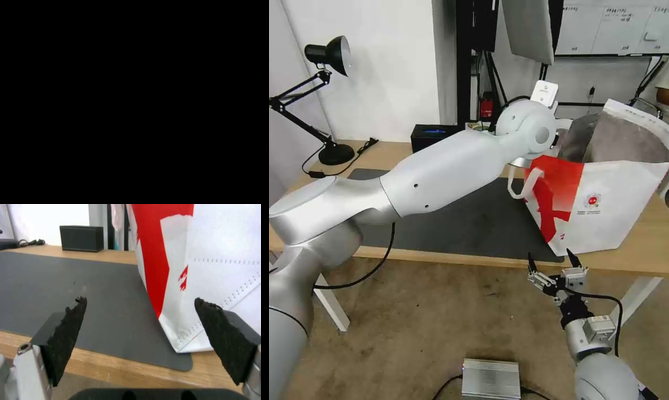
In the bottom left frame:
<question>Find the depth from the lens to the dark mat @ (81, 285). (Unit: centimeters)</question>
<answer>approximately 37.9 centimeters</answer>
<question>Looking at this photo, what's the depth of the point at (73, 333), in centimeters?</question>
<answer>approximately 10.6 centimeters</answer>
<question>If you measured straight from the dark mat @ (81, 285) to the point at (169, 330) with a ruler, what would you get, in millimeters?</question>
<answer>approximately 272 millimeters</answer>
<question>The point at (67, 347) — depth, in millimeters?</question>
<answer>approximately 97 millimeters</answer>
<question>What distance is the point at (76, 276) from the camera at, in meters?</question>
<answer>approximately 0.433 meters</answer>
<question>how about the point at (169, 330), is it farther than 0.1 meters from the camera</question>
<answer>yes</answer>
